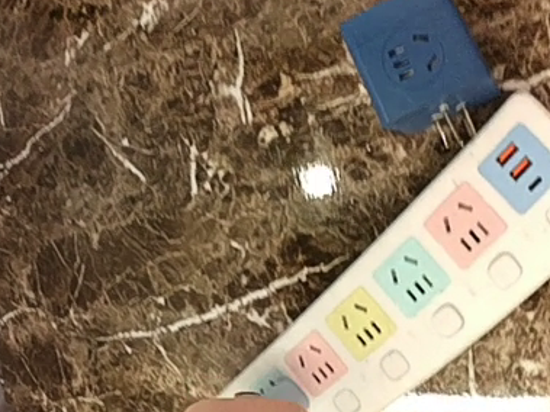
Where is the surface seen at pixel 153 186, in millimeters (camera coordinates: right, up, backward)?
(-100, 17, -401)

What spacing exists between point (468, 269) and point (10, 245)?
0.508 meters

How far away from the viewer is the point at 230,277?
1.199ft

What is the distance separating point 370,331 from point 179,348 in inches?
7.39

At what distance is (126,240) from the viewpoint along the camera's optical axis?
16.60 inches

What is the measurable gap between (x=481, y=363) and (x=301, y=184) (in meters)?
0.162

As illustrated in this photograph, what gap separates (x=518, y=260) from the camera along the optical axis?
23.2 centimetres

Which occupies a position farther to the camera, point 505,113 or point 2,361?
point 2,361

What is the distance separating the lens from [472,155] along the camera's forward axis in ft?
0.793

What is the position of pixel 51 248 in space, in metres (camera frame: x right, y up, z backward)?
(-0.236, -0.042, -0.489)

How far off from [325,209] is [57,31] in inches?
13.63

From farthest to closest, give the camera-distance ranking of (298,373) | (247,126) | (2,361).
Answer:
(2,361), (247,126), (298,373)

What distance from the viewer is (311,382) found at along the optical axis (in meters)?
0.299

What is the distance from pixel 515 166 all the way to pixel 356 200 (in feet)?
0.353

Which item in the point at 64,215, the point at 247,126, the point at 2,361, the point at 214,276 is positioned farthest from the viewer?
the point at 2,361

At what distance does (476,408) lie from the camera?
27.2 cm

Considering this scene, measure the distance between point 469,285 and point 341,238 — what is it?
9.4 centimetres

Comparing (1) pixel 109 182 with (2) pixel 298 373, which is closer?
(2) pixel 298 373

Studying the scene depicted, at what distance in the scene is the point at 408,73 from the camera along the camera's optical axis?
0.748 feet

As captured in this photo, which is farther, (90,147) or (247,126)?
(90,147)

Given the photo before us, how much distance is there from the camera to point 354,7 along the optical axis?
301 millimetres

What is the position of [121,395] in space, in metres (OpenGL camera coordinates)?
(-0.150, -0.184, -0.446)

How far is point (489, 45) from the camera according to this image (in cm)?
26.0
